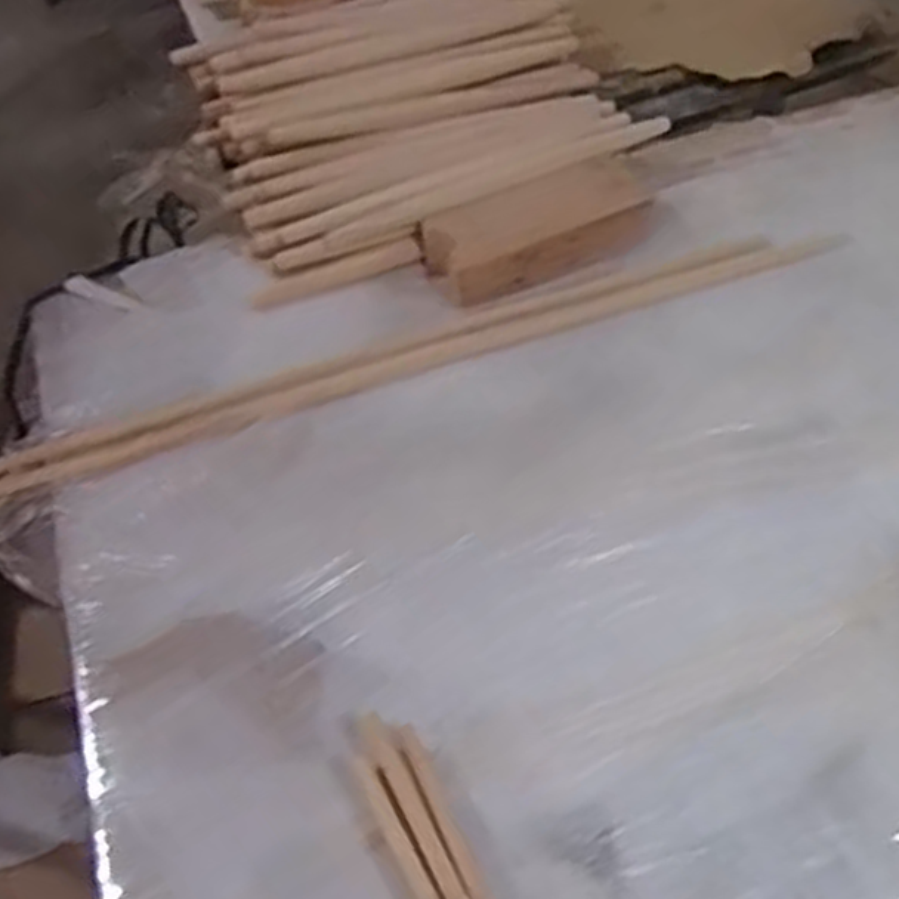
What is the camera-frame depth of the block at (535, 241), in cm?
105.2
